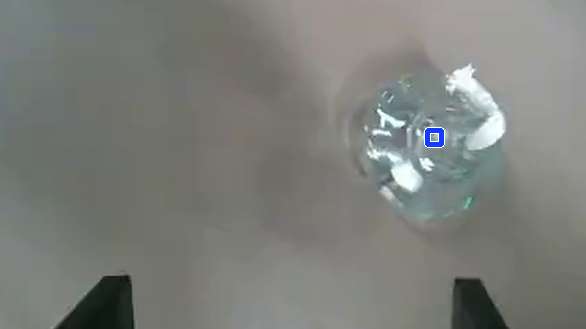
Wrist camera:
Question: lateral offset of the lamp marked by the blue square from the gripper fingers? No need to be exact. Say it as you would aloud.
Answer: six centimetres right

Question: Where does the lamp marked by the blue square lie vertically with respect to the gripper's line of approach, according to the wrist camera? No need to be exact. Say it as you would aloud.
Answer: two centimetres up

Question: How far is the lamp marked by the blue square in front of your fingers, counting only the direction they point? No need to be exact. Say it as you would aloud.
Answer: fourteen centimetres

